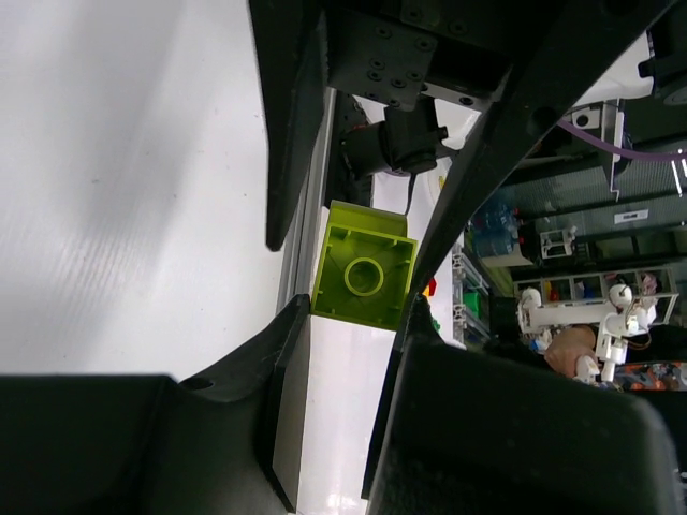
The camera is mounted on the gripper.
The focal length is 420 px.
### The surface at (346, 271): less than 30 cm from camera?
Yep

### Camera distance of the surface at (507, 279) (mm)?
Around 5046 mm

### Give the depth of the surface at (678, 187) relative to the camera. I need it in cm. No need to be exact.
Around 383 cm

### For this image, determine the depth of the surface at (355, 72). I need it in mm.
Around 170 mm

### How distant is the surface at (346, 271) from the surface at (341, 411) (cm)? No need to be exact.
Around 38 cm

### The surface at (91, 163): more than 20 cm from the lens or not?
Yep

